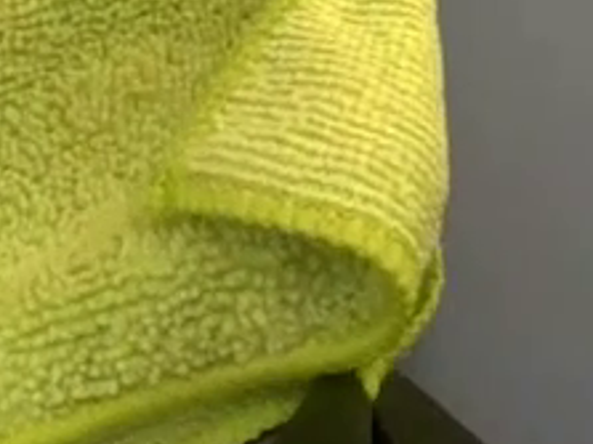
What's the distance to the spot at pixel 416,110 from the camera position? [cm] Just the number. 11.6
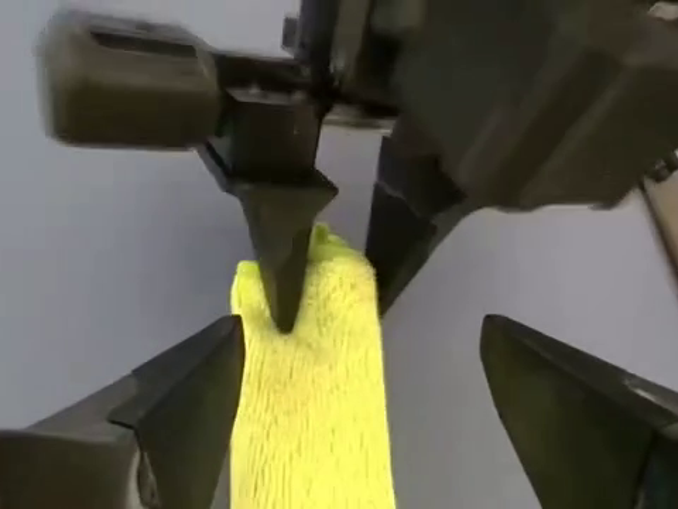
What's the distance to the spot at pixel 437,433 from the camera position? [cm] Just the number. 18.4
